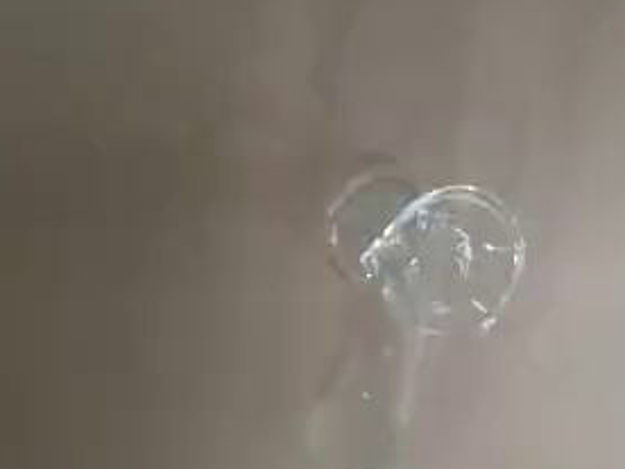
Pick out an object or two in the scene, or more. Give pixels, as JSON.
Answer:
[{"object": "beaker", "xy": [429, 252]}]

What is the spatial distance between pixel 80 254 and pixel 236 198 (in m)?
0.053

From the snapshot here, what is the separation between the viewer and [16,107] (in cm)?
27.4

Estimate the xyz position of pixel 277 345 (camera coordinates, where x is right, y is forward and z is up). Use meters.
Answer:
(-0.012, 0.315, -0.039)

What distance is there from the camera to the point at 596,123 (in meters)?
0.335

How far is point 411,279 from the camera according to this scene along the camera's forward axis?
326 mm

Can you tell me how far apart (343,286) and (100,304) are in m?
0.083

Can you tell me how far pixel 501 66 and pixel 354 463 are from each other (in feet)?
0.522

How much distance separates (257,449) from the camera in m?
0.322

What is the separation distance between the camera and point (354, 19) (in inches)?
11.72

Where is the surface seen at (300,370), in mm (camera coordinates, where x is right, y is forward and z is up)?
(-4, 320, -49)

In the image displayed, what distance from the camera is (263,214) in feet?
0.996

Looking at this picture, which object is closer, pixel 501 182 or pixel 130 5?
pixel 130 5

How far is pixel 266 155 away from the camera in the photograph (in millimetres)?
299

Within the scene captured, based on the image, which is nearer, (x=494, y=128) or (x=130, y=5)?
(x=130, y=5)

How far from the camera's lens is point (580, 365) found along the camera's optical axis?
0.358 metres

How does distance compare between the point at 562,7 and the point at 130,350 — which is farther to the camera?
the point at 562,7

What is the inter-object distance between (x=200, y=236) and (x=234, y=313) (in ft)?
0.099
